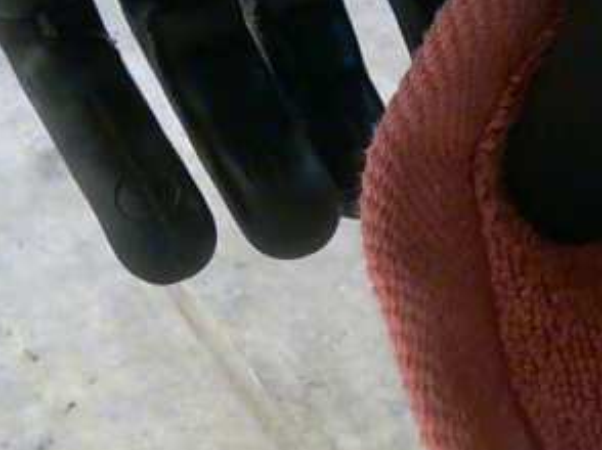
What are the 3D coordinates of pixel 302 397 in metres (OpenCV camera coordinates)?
(0.002, 0.156, 0.723)

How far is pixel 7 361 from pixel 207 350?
0.585 feet

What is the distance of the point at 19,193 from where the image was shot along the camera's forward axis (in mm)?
854

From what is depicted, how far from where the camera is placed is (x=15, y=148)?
0.890 metres

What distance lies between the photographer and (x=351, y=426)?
27.85 inches

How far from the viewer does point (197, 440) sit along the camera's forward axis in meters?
0.700

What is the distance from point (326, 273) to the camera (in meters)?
0.800

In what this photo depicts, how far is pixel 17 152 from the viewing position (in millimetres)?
888

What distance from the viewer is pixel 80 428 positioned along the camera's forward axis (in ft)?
2.318

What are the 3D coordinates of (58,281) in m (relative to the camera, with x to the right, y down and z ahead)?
(-0.231, 0.055, 0.794)

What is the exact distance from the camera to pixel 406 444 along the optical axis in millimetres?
700

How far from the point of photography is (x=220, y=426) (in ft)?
2.320

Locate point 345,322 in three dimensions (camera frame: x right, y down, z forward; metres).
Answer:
(0.043, 0.094, 0.769)
